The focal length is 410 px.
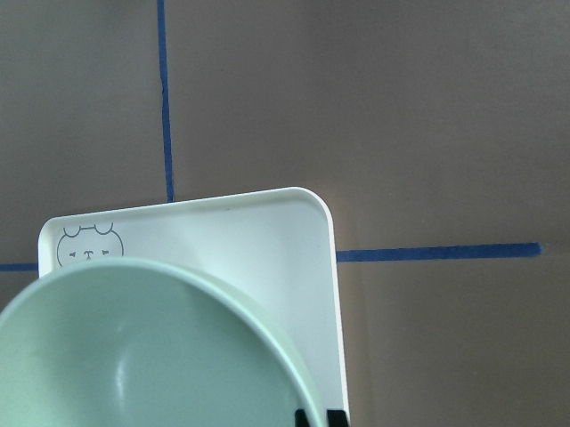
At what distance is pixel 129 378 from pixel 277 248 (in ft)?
0.653

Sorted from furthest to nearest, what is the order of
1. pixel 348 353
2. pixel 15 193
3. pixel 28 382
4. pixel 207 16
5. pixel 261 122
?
pixel 15 193 → pixel 207 16 → pixel 261 122 → pixel 348 353 → pixel 28 382

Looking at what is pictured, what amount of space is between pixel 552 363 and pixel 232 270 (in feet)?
0.864

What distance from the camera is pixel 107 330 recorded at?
18.6 cm

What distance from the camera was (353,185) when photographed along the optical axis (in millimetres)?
345

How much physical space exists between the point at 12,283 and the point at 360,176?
0.493 meters

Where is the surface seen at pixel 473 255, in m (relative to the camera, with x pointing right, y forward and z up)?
(0.138, 0.303, -0.032)

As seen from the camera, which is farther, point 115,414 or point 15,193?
point 15,193

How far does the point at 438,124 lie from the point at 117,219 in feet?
1.144

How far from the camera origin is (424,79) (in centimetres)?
32.1

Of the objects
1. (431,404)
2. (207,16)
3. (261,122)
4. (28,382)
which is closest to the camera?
(28,382)

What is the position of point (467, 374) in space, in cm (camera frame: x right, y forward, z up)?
(13.4, 30.4, -12.0)

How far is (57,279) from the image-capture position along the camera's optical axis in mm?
173

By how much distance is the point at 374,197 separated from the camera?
0.337 meters

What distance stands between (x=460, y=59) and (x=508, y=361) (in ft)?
0.737

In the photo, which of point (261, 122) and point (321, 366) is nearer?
point (321, 366)

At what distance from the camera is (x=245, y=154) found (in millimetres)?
392

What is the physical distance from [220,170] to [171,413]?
257mm

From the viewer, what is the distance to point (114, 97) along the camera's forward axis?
1.549ft

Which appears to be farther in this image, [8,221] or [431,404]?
[8,221]

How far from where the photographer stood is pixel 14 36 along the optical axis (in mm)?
564

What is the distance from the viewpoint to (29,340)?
6.96 inches

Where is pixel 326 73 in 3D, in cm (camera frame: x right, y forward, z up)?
(3.5, 35.8, 12.1)
